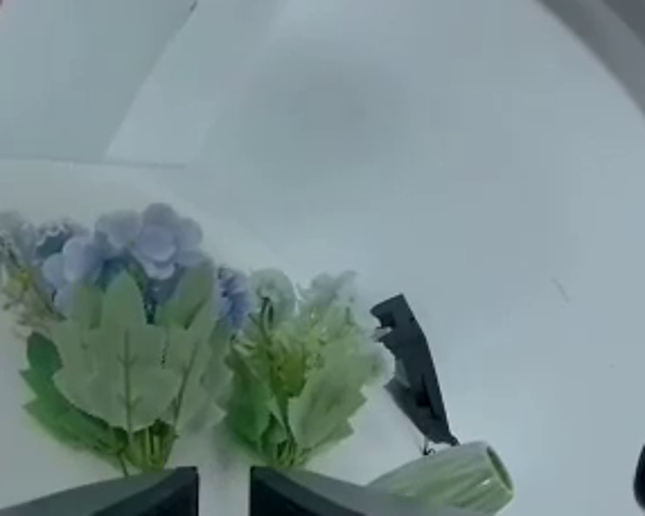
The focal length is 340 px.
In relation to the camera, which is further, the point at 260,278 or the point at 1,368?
the point at 260,278

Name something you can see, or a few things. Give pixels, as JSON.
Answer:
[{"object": "small green vase", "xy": [443, 481]}]

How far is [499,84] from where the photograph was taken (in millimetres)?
471

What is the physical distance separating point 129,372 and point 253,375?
0.090 m

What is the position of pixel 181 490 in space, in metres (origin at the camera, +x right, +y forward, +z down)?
(-0.037, 0.077, 0.066)

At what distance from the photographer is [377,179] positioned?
20.47 inches

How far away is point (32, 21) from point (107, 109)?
0.793 feet

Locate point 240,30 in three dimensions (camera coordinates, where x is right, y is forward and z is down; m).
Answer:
(-0.094, 0.417, -0.311)

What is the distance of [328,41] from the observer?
491 mm

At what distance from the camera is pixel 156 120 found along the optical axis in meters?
0.407

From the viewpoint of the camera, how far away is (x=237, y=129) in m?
0.532

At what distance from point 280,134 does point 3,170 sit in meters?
0.390

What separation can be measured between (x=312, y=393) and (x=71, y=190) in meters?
0.292

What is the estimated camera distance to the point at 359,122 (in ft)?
1.666

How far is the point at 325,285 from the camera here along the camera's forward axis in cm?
25.7

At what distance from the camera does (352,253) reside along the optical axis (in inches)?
21.40

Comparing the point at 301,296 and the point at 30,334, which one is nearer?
the point at 30,334

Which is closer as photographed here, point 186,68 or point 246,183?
point 186,68
